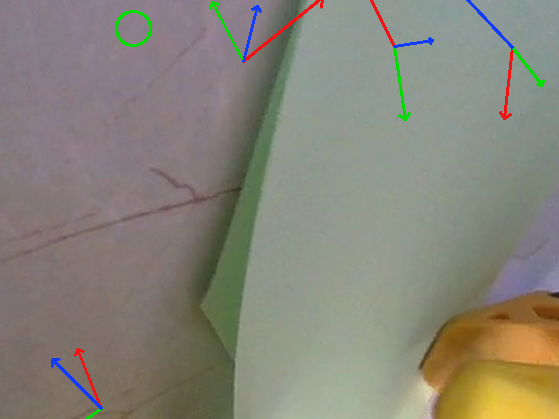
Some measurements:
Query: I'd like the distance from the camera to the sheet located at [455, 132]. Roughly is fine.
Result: about 10cm
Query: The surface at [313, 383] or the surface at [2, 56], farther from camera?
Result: the surface at [313, 383]
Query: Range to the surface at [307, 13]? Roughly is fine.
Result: about 7cm
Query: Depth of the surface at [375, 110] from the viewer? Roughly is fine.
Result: about 8cm
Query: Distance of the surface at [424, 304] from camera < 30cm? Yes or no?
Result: yes
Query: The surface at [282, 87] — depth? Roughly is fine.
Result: about 7cm
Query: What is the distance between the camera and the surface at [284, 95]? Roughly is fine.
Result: about 7cm
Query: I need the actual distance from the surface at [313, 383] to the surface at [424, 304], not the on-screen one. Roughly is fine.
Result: about 3cm
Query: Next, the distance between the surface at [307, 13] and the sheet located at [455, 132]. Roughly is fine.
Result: about 4cm
